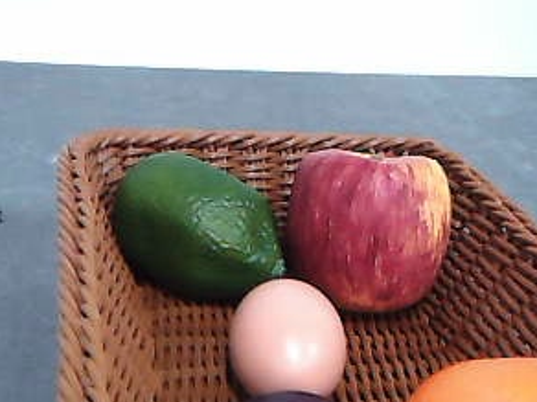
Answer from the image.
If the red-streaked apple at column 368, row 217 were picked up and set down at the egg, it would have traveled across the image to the left.
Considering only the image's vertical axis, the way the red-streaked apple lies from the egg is up.
